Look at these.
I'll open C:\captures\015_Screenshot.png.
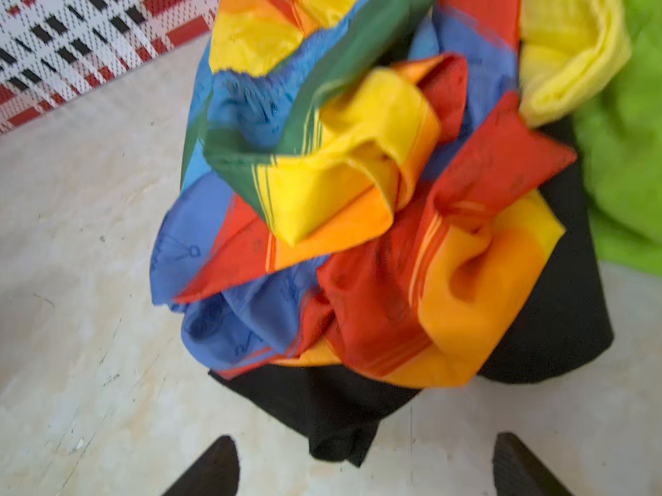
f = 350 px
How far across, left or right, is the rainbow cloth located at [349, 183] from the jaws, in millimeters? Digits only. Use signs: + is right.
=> -5
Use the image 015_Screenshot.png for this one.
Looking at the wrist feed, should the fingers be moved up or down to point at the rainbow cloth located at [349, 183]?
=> up
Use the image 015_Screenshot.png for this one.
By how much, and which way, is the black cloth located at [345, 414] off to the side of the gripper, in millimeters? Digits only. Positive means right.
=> -10
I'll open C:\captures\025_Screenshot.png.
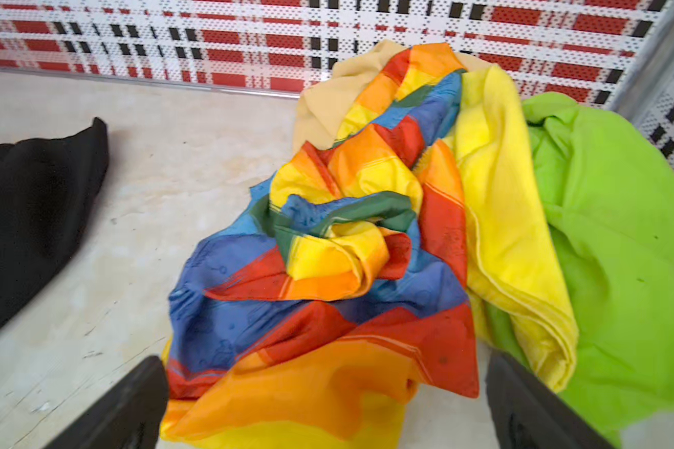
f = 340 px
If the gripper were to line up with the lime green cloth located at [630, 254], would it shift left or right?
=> right
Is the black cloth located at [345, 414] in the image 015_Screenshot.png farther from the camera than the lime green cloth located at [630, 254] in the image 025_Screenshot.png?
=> no
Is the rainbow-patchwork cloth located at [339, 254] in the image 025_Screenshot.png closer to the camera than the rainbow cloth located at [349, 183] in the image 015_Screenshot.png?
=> no
